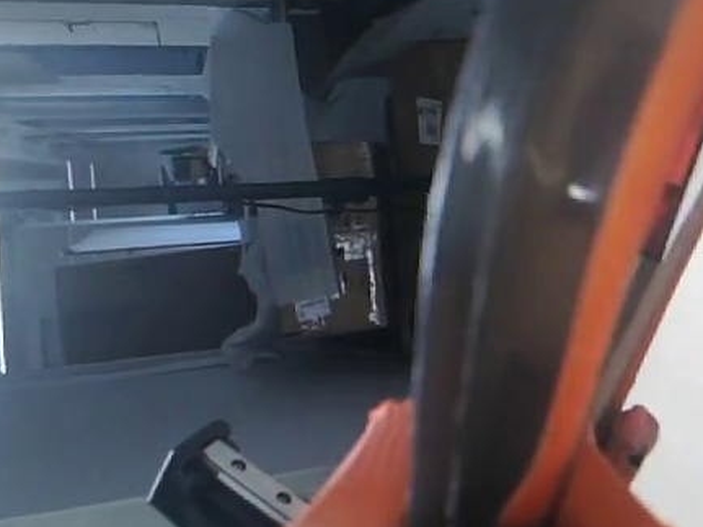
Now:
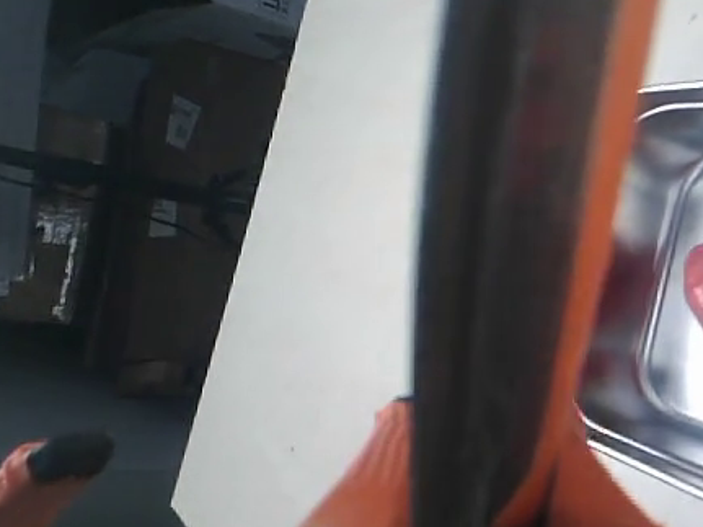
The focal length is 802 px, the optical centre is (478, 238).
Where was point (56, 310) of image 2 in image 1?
[371, 317]
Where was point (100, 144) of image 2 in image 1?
[367, 161]
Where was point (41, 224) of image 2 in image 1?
[340, 245]
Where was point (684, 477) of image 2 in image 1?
out of view
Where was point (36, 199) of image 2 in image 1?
[330, 223]
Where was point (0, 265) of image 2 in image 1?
[318, 288]
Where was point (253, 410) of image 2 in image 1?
hidden
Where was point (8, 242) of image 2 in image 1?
[319, 267]
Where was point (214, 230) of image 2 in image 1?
hidden
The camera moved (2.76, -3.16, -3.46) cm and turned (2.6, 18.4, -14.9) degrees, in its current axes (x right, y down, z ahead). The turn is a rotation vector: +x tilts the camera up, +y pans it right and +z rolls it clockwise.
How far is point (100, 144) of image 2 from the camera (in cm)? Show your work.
In image 1: (367, 161)
Lens distortion: small
Without the rotation = (367, 161) rotated by (-2.6, -18.4, 14.9) degrees = (109, 128)
Disparity in y = 128 - 144 = -16 px
Pixels from centre = 128 - 238 = -110 px
Depth = (focal length * move down - pixels from centre * move ahead) / disparity = (802 * (-3.16) - (-110) * (-3.46)) / (-16) = (-2534.32 - 380.6) / (-16) = -2914.92 / (-16) = 182.2 cm
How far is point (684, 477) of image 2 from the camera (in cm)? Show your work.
In image 1: out of view, so can't triangulate
Depth by eye ~ 30.2 cm
